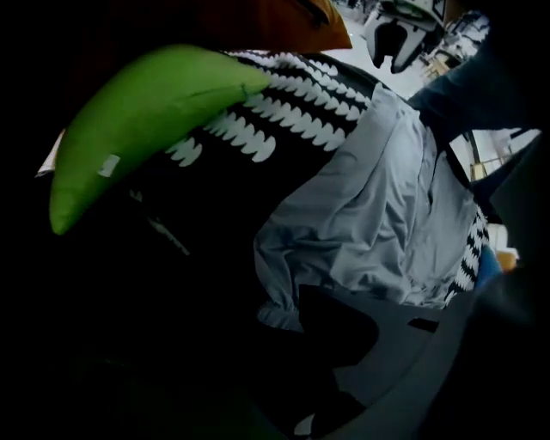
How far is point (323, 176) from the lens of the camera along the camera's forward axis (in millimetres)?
151

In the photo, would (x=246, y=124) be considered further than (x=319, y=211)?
Yes

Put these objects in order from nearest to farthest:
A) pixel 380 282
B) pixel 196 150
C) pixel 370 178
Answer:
1. pixel 380 282
2. pixel 370 178
3. pixel 196 150

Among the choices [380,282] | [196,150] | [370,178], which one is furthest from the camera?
[196,150]

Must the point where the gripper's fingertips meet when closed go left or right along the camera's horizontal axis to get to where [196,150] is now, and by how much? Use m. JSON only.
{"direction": "left", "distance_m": 0.139}

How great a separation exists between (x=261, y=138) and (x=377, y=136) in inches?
6.87

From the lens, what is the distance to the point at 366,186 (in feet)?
0.470

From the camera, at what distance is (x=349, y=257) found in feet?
0.445

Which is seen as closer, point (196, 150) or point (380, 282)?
point (380, 282)

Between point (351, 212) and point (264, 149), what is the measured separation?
0.460 ft

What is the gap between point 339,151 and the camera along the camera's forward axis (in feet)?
0.493

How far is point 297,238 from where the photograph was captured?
0.148m

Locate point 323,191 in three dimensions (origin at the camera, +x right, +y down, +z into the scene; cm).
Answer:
(5.8, -3.5, 14.7)

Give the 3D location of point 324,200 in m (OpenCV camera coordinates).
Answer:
(0.058, -0.023, 0.144)

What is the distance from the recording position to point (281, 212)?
15.4cm

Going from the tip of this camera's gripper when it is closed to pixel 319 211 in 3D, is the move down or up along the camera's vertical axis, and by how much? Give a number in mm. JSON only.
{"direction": "up", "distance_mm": 63}

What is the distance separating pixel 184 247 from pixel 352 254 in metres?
0.204

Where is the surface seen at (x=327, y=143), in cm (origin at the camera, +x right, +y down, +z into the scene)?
(7.3, -10.6, 15.5)

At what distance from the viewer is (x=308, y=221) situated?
14.4 centimetres

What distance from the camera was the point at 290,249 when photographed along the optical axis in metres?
0.150

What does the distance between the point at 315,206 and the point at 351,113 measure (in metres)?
0.174

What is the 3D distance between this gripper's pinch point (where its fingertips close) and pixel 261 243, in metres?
0.055

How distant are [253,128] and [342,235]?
195mm

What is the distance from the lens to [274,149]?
16.4cm

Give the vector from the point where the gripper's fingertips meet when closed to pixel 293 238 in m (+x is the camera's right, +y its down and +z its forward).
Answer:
(0.014, -0.033, 0.039)

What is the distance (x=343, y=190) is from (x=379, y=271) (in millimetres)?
106
